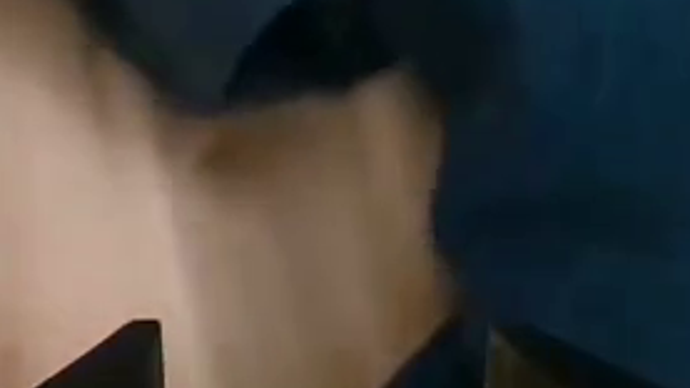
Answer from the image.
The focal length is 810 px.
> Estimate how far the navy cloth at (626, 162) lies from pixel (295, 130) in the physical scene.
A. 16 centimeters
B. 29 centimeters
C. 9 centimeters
C
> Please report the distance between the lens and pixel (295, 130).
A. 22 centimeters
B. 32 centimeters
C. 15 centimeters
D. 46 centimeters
A
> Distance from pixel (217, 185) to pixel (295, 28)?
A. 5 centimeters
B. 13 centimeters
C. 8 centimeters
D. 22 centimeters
A
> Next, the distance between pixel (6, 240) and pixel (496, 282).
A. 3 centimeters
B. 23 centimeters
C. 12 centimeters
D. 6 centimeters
C
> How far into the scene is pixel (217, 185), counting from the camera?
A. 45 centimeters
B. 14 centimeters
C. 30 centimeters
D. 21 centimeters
D
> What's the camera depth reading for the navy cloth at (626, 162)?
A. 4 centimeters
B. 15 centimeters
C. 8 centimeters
B
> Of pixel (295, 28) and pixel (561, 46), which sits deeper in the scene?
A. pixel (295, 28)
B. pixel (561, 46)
A
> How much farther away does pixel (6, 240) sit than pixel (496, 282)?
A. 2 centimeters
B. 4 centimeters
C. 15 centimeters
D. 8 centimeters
B
